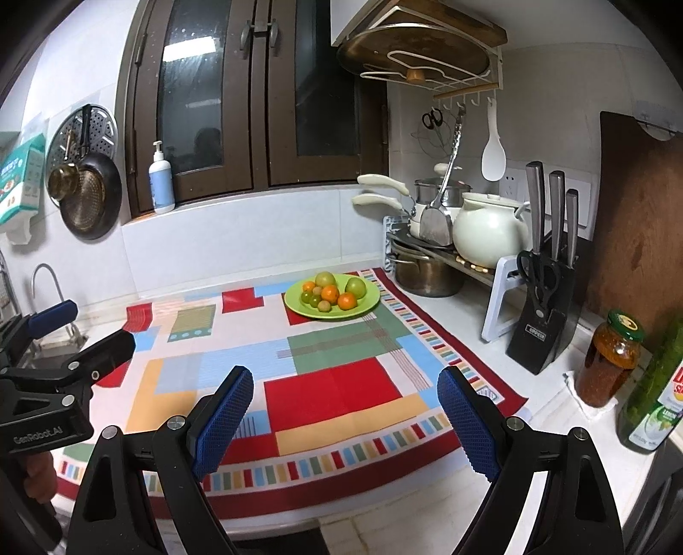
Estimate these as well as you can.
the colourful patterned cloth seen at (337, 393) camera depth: 36.5 cm.
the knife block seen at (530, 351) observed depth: 36.4 cm.
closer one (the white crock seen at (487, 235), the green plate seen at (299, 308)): The white crock.
